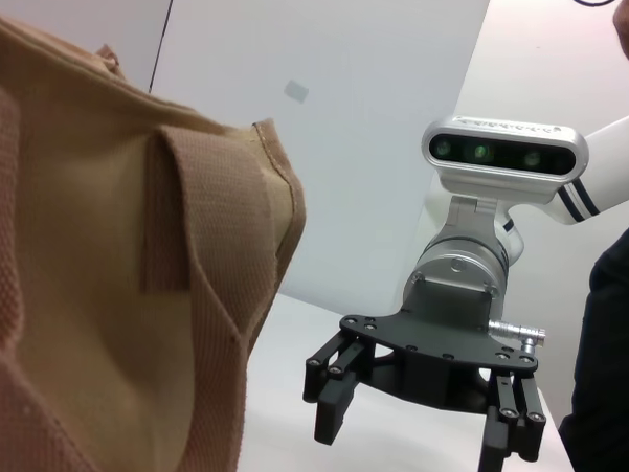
[INFO] the spot at (412, 27) or the spot at (511, 46) in front: the spot at (412, 27)
[INFO] the spot at (557, 294) or the spot at (356, 8) in front: the spot at (356, 8)
[INFO] the spot at (392, 244) distance from viewpoint: 852 millimetres
[INFO] the spot at (231, 23) distance to camera: 850 millimetres
[INFO] range to the spot at (386, 250): 854 millimetres
[INFO] the spot at (412, 27) → the spot at (511, 46) length: 865 millimetres
